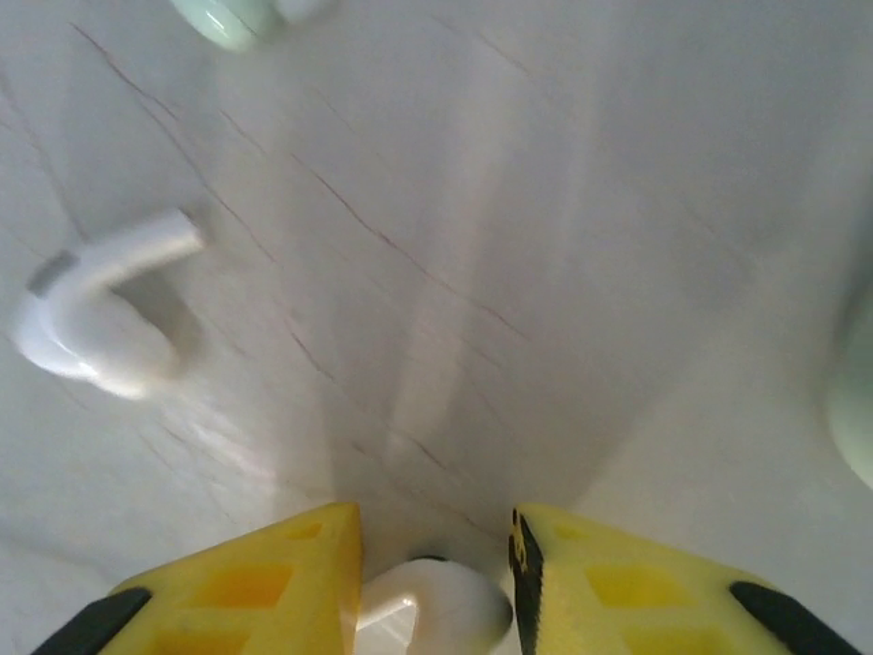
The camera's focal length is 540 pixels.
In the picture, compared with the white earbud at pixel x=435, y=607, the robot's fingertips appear higher.
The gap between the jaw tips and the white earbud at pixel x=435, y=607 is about 0.5 in.
